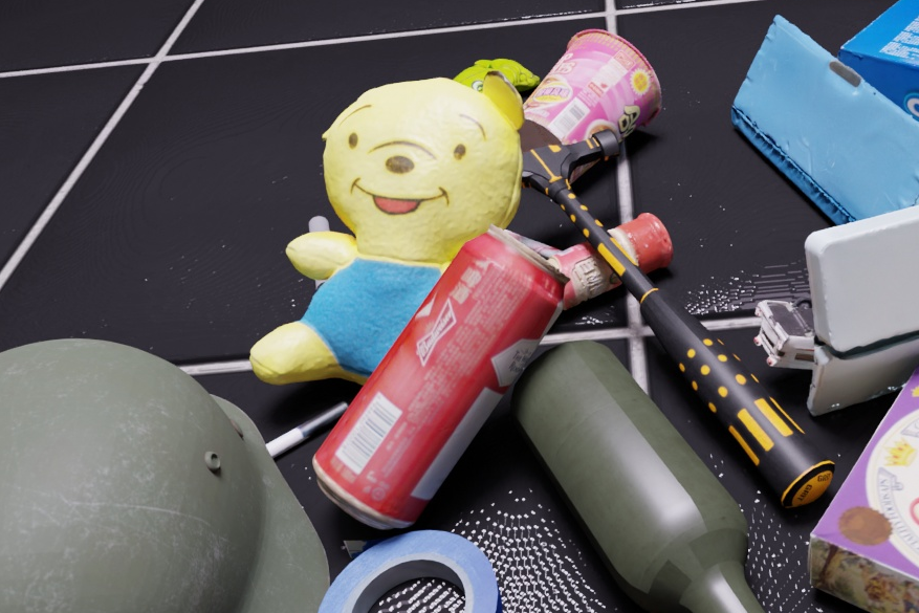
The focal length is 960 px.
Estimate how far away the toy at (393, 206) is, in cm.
61.8
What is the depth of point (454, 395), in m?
0.500
